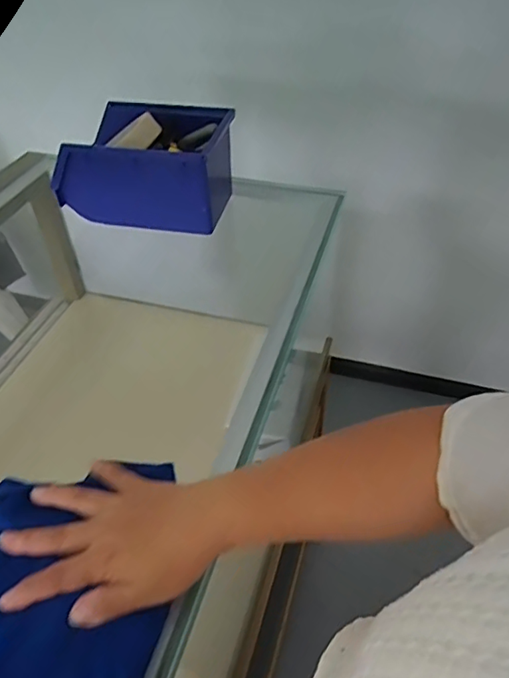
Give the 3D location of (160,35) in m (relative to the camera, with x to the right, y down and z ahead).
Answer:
(-0.237, -0.767, 1.335)

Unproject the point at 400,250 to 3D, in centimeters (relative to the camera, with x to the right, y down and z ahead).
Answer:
(44.0, -26.8, 158.7)

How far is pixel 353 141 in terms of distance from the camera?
4.120ft

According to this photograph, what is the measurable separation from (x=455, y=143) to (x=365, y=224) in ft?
1.444

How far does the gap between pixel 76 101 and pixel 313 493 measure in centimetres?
159.8

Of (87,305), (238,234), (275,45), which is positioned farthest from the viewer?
(275,45)

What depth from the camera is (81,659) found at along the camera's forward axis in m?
0.327

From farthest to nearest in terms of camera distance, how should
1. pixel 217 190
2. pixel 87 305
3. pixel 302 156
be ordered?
1. pixel 302 156
2. pixel 87 305
3. pixel 217 190

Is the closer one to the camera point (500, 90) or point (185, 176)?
point (185, 176)

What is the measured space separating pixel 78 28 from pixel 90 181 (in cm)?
102.1

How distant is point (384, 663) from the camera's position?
0.224 m

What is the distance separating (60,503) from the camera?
1.293 ft

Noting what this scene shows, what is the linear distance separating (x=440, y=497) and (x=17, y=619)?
0.291 meters

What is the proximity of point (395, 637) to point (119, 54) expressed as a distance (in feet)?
5.129

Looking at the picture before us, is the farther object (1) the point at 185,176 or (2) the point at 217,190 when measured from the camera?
(2) the point at 217,190

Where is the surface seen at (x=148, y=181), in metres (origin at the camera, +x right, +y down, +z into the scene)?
(-0.131, -0.194, 0.650)

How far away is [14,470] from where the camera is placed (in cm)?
90.1

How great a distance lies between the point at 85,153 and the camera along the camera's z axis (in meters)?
0.641

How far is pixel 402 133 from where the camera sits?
3.737 ft

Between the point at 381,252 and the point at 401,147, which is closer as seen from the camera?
the point at 401,147

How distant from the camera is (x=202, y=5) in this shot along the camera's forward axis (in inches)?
47.77

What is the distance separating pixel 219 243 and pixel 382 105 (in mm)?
504

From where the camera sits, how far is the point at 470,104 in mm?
946
